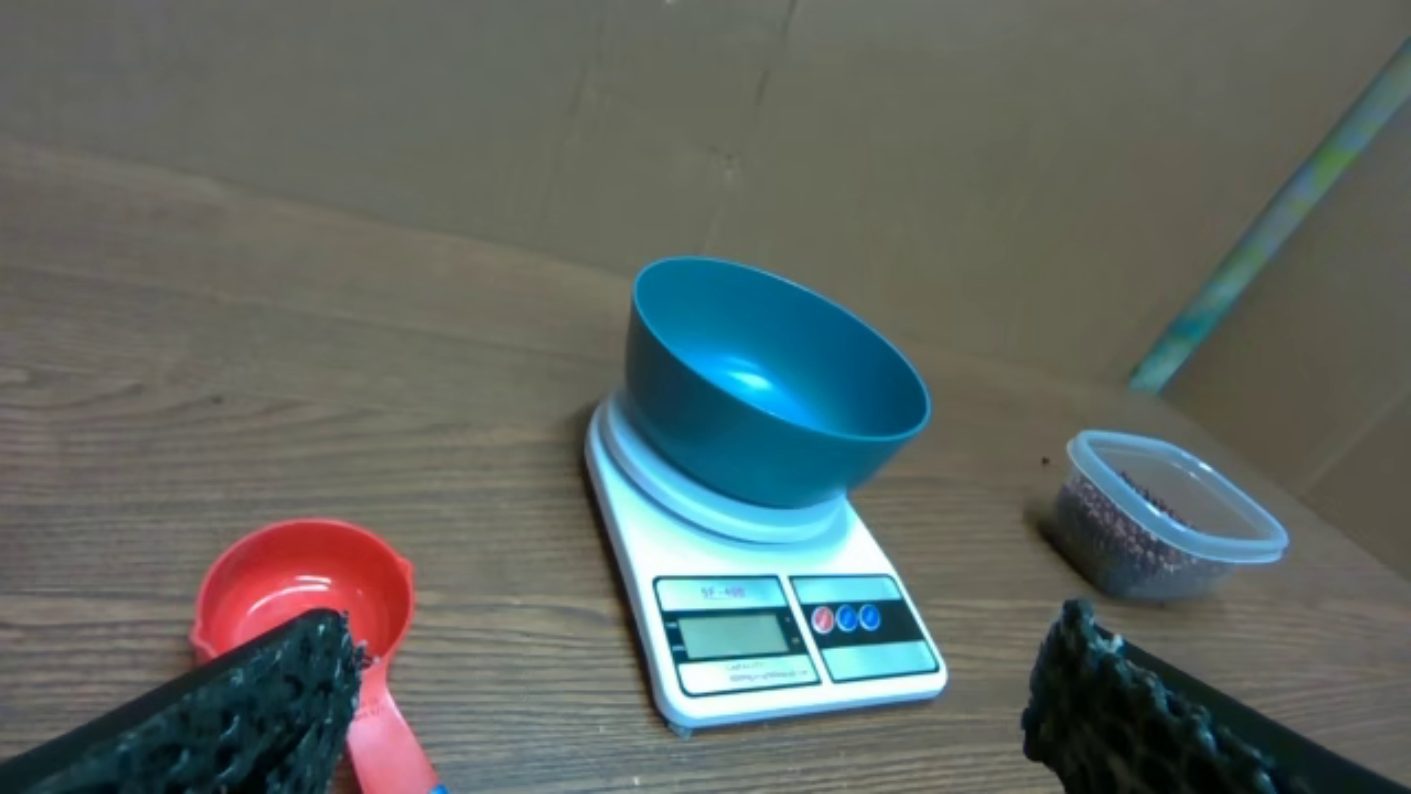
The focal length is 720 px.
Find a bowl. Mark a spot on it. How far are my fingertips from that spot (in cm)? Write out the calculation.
Where the fingertips would meet: pixel (701, 652), depth ≈ 9.5 cm
Bowl: pixel (805, 371), depth ≈ 45.6 cm
Forward = object depth − fingertip depth = 45.6 − 9.5 = 36.1 cm
Right of the fingertips ≈ 6.3 cm
Down from the fingertips ≈ -5.1 cm
Distance = √(forward² + right² + down²) = √(36.1² + 6.3² + (-5.1)²) = 37.0 cm
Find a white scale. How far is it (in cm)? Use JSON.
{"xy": [781, 629], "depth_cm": 32.4}
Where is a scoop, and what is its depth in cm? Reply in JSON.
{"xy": [311, 563], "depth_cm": 25.7}
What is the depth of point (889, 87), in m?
0.634
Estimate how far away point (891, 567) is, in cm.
38.9
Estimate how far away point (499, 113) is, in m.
0.546
